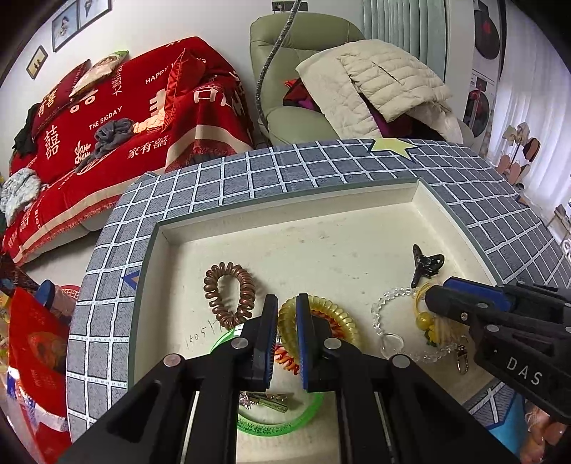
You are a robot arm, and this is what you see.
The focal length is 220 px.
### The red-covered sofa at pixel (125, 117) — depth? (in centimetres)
approx. 92.0 cm

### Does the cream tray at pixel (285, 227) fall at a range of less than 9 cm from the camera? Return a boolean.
false

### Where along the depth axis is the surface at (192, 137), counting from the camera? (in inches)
approx. 26.5 in

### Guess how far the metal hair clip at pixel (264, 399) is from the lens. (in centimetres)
approx. 10.7 cm

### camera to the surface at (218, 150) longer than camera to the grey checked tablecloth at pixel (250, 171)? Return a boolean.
true

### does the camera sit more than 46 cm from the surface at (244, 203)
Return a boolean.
false

